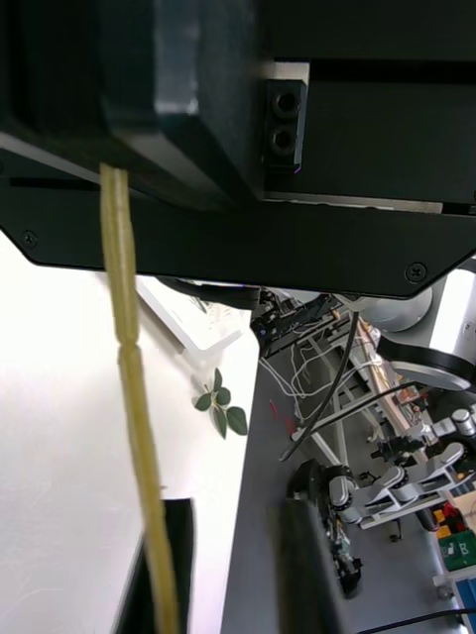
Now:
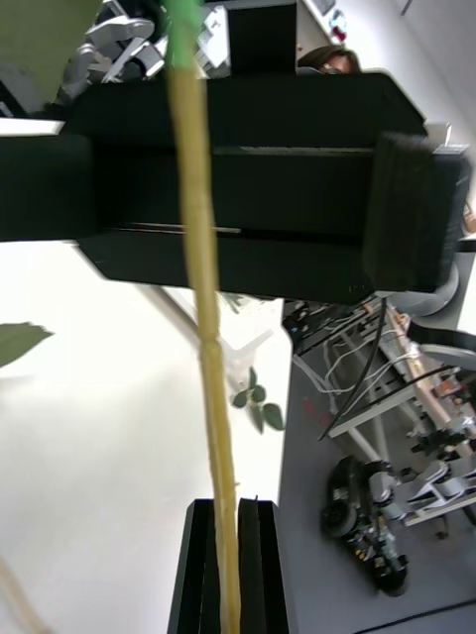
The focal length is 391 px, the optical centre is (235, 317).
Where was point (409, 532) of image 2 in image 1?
[364, 535]
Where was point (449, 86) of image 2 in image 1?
hidden
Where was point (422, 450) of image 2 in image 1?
[382, 455]
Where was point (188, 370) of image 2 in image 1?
[151, 370]
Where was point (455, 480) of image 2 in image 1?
[411, 486]
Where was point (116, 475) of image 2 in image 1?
[64, 481]
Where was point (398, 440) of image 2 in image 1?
[358, 445]
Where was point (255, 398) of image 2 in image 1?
[219, 401]
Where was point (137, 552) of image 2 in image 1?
[82, 566]
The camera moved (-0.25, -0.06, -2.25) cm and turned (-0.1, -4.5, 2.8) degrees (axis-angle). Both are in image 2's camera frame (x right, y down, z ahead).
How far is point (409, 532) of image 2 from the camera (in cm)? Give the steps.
Same point in image 1: (364, 535)
Lens distortion: small
Corrected for the turn = (364, 535) rotated by (0.1, 4.5, -2.8) degrees = (410, 533)
Shift in x = 410 - 409 = 1 px, too small to triangulate
Estimated depth ≈ 298.1 cm
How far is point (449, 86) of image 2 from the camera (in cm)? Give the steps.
Same point in image 1: hidden, so can't triangulate
Estimated depth ≈ 400.8 cm
